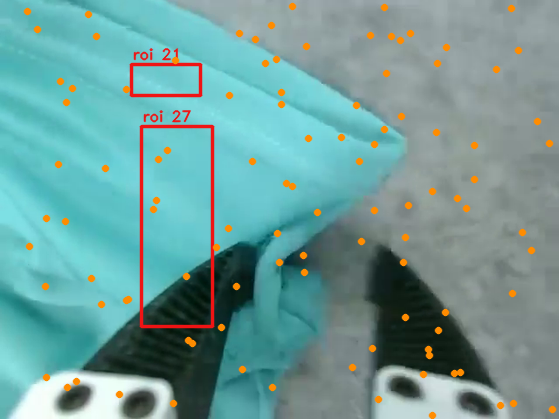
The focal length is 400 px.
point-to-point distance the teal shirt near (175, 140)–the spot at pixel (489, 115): 8.5 centimetres.
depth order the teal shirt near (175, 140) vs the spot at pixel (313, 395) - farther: The spot at pixel (313, 395).
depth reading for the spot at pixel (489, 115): 10.7 centimetres.
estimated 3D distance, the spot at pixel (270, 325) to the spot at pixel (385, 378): 5.5 centimetres.
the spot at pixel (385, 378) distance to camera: 7.6 centimetres.
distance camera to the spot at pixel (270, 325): 12.6 centimetres.
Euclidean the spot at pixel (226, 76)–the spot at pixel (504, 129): 7.6 centimetres.
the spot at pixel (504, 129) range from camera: 10.8 centimetres.
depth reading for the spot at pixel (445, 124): 10.8 centimetres.
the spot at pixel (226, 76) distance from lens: 10.2 centimetres.
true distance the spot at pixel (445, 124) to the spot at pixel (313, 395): 11.3 centimetres.
